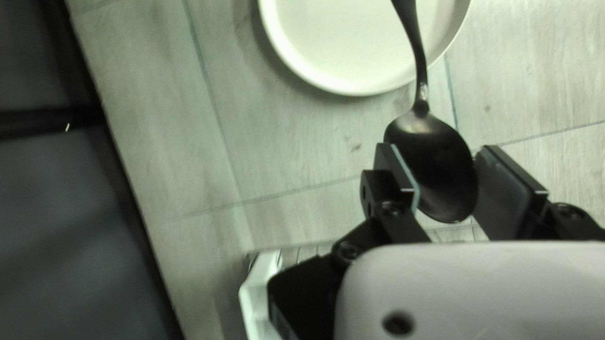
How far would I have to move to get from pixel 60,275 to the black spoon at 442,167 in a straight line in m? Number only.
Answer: 0.465
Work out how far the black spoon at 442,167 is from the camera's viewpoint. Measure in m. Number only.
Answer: 0.162
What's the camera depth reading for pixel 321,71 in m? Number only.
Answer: 0.437
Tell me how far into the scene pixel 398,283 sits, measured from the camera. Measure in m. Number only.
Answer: 0.073
